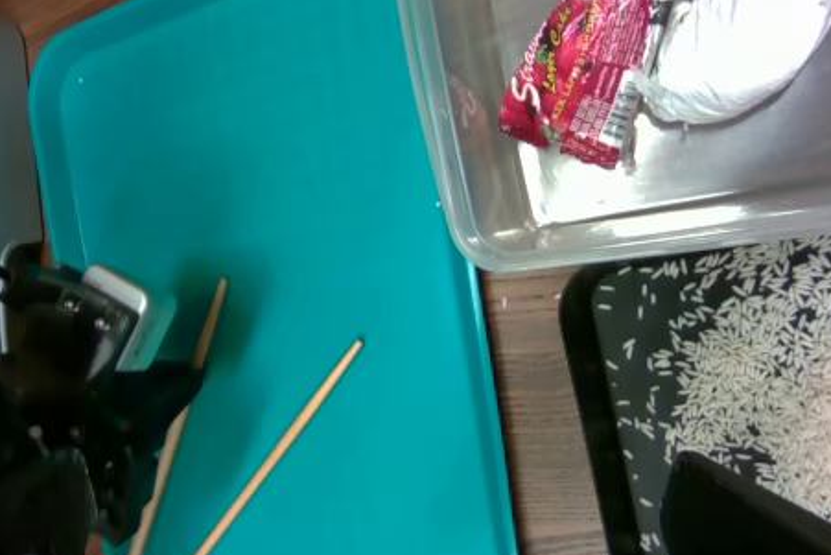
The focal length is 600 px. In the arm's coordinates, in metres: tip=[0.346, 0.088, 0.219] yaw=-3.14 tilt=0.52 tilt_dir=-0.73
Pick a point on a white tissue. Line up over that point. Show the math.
White tissue: at (750, 26)
Going straight down, the gripper lands at: (550, 296)
Error right in the image: about 0.075 m
Error up in the image: about 0.113 m
Image right, in the arm's axes = (cos(yaw), sin(yaw)) = (cos(-3.14), sin(-3.14)) = (-1.000, -0.002)
Image up, in the arm's axes = (-sin(yaw), cos(yaw)) = (0.002, -1.000)
Move = error right * image right + error up * image up = 0.075 * (-1.000, -0.002) + 0.113 * (0.002, -1.000) = (-0.075, -0.113) m
New position = tip + move = (0.346, 0.088) + (-0.075, -0.113) = (0.271, -0.025) m
Length of the move = sqrt((-0.075)^2 + (-0.113)^2) = 0.136 m
Lined up to begin with (within 0.02 m)? 0.136 >= 0.02, so no
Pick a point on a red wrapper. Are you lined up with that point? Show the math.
Red wrapper: at (570, 100)
Going straight down, the gripper lands at: (550, 296)
Error right in the image: about 0.009 m
Error up in the image: about 0.094 m
Image right, in the arm's axes = (cos(yaw), sin(yaw)) = (cos(-3.14), sin(-3.14)) = (-1.000, -0.002)
Image up, in the arm's axes = (-sin(yaw), cos(yaw)) = (0.002, -1.000)
Move = error right * image right + error up * image up = 0.009 * (-1.000, -0.002) + 0.094 * (0.002, -1.000) = (-0.009, -0.094) m
New position = tip + move = (0.346, 0.088) + (-0.009, -0.094) = (0.337, -0.006) m
Length of the move = sqrt((-0.009)^2 + (-0.094)^2) = 0.094 m
Lined up (within 0.02 m)? 0.094 >= 0.02, so no
